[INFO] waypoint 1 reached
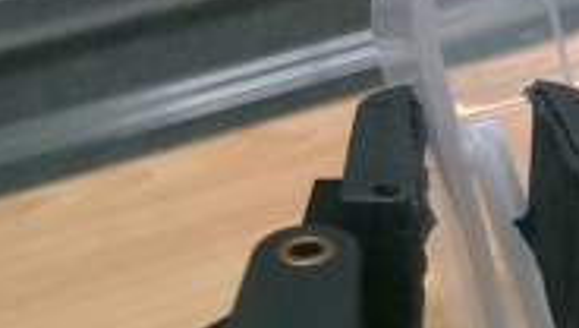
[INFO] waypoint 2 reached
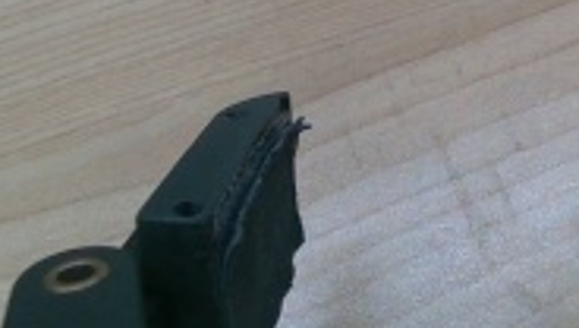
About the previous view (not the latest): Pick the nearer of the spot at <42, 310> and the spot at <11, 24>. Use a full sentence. Looking at the spot at <42, 310> and the spot at <11, 24>, the camera sits closer to the spot at <42, 310>.
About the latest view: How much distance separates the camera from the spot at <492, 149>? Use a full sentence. Along the camera's viewing axis, the spot at <492, 149> is 14.9 centimetres out.
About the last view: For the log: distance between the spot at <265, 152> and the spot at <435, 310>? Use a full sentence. The straight-line distance between the spot at <265, 152> and the spot at <435, 310> is 6.9 centimetres.
